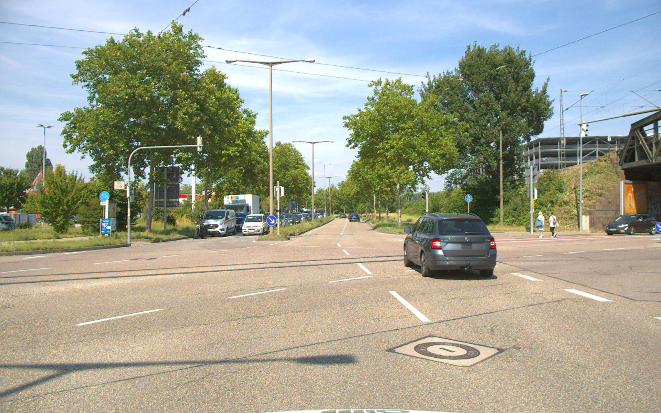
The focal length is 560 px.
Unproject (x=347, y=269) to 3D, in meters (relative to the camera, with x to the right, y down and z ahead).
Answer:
(0.30, 1.68, 14.74)

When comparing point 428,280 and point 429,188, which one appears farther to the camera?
point 429,188

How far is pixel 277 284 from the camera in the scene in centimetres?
1171

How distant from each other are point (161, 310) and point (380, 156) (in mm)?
46765

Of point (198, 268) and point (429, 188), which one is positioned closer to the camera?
point (198, 268)

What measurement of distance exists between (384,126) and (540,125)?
61.5 feet

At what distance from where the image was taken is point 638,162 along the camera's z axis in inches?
1798

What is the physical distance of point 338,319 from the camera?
7846 millimetres

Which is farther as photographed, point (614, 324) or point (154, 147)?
point (154, 147)

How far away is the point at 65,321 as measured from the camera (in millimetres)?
7749

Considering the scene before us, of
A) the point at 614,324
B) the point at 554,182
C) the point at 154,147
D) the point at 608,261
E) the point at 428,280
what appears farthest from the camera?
the point at 554,182

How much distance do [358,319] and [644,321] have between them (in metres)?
3.97

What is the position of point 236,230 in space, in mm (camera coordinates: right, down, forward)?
(-7959, 2092, 44492)

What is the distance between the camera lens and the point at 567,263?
1624cm

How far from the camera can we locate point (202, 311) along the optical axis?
844 centimetres

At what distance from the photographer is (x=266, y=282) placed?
12.1 m

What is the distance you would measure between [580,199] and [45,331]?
42.9 metres

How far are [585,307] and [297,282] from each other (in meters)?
5.76

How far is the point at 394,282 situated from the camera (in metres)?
12.1

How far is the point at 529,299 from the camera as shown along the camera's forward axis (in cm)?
963

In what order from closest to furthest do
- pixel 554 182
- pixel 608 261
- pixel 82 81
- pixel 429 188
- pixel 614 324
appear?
1. pixel 614 324
2. pixel 608 261
3. pixel 82 81
4. pixel 429 188
5. pixel 554 182

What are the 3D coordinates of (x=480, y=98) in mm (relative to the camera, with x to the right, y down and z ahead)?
(13607, -9357, 52279)

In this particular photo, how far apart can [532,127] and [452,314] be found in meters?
52.0
